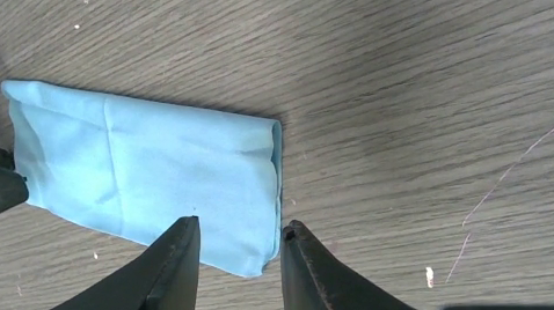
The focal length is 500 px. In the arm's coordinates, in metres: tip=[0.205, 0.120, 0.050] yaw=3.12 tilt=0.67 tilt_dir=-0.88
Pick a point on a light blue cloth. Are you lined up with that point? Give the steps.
Light blue cloth: pixel (131, 163)
Going straight down, the gripper lands at: (290, 181)
Offset right in the image ~ -0.071 m
Offset up in the image ~ -0.004 m
Image right, in the arm's axes = (cos(yaw), sin(yaw)) = (cos(3.12), sin(3.12)) = (-1.000, 0.022)
Image up, in the arm's axes = (-sin(yaw), cos(yaw)) = (-0.022, -1.000)
Move = offset right * image right + offset up * image up = -0.071 * (-1.000, 0.022) + (-0.004) * (-0.022, -1.000) = (0.071, 0.002) m
New position = tip + move = (0.205, 0.120) + (0.071, 0.002) = (0.276, 0.122) m
Distance to move = sqrt(0.071**2 + 0.002**2) = 0.071 m
Lined up (within 0.02 m)? 0.071 >= 0.02, so no
